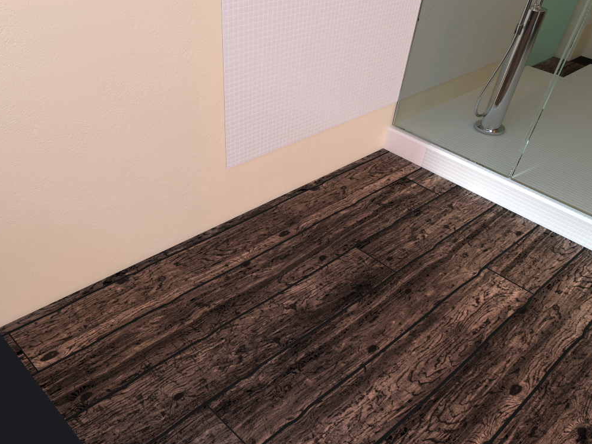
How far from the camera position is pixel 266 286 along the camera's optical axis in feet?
6.30

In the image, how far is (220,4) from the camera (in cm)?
164

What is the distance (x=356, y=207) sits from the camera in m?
2.35

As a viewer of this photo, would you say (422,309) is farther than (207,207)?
No

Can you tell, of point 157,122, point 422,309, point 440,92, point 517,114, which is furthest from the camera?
point 440,92

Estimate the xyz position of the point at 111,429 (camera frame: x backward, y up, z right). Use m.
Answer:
(-1.45, -0.58, -0.52)

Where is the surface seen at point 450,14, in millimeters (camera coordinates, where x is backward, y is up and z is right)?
(-2265, 875, 652)

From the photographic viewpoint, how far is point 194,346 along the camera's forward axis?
66.6 inches

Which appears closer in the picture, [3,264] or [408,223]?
[3,264]

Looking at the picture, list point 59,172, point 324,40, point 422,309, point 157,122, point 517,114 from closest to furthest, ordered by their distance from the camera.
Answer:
point 59,172 → point 157,122 → point 422,309 → point 324,40 → point 517,114

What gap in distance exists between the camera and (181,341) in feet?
5.58

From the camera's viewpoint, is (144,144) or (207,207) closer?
(144,144)

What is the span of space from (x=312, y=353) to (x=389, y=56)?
55.5 inches

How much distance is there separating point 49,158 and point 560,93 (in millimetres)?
1836

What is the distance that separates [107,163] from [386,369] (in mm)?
1092

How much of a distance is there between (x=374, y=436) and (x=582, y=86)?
1.49m

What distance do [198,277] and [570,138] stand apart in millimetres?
1555

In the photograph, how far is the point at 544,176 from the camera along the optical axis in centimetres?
225

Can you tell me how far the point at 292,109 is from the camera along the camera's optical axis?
2.12 meters

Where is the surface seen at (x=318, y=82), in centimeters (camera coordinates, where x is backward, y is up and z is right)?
(-214, 56, 9)

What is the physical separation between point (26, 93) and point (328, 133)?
1.32 metres

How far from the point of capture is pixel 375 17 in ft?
7.15

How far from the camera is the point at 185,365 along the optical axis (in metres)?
1.63
